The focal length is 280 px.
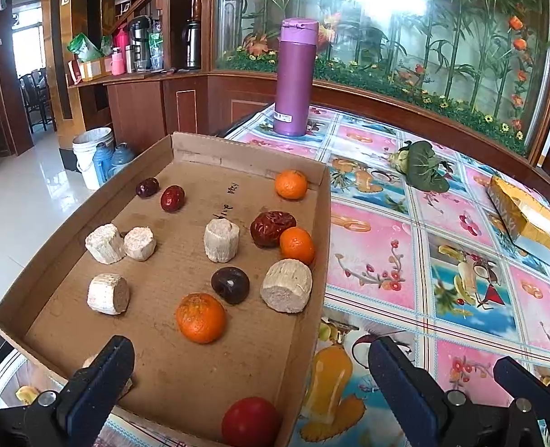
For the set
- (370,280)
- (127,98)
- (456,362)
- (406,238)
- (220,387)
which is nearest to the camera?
(220,387)

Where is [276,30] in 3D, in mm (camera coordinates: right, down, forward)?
(27, -949, 1127)

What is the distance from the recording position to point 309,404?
145 millimetres

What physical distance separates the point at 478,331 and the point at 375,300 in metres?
0.117

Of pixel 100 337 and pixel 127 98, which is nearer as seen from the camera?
pixel 100 337

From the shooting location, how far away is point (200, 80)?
1.290 m

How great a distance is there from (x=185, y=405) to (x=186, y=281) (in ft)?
0.312

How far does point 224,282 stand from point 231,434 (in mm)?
101

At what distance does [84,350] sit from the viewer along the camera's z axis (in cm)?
14.0

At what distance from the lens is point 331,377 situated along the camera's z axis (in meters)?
0.161

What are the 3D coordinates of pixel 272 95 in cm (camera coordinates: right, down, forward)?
(-0.4, -63.3, 126.9)

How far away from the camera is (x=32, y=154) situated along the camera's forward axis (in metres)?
2.176

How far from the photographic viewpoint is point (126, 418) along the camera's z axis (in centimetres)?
9.0

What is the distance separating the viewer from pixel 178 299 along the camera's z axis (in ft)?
0.613

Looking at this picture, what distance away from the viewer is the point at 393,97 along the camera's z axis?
3.779 feet

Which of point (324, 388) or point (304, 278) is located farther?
point (304, 278)

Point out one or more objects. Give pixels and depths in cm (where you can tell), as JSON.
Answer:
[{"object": "shallow cardboard tray", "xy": [163, 277], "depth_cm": 19.9}, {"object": "yellow box", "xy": [538, 223]}, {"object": "purple flask", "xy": [294, 78], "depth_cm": 42.9}, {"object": "green leafy vegetable", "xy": [423, 166], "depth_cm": 38.8}, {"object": "big wrinkled date", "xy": [272, 228], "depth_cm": 23.0}, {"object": "dark plum", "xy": [229, 285], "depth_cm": 18.5}]

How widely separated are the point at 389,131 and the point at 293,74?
0.838 ft
